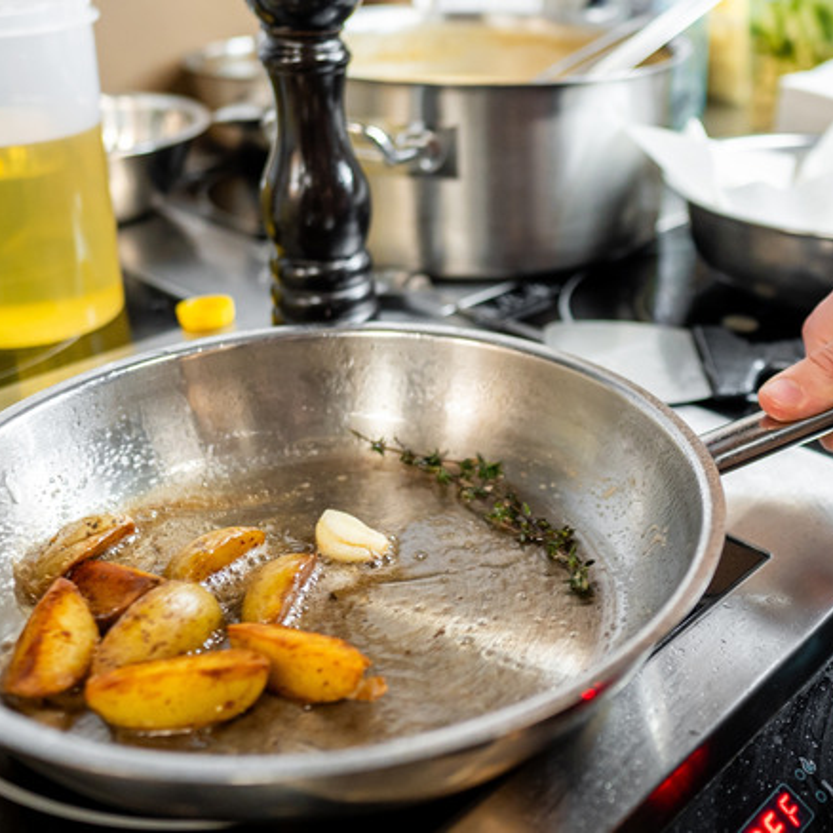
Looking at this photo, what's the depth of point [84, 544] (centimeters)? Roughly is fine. 51 cm
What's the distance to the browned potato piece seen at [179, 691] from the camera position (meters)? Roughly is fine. 0.44 m
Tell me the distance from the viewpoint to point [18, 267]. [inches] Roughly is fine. 25 in
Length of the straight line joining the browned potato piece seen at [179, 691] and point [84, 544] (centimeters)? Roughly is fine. 9 cm
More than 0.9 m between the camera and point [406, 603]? no
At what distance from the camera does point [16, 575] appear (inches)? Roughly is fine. 20 in
